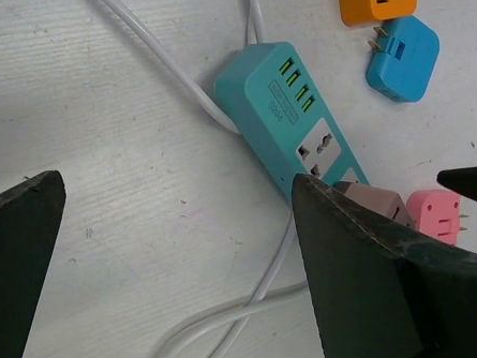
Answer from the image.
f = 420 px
[INFO] the pink plug near (x=433, y=209) depth along approach from fingertips (cm): 10.7
[INFO] the teal power strip near (x=267, y=91) depth along approach from fingertips (cm): 10.1
[INFO] lateral correction for the teal power strip near (x=267, y=91): right
[INFO] the pink plug near (x=433, y=209) left/right of gripper: right
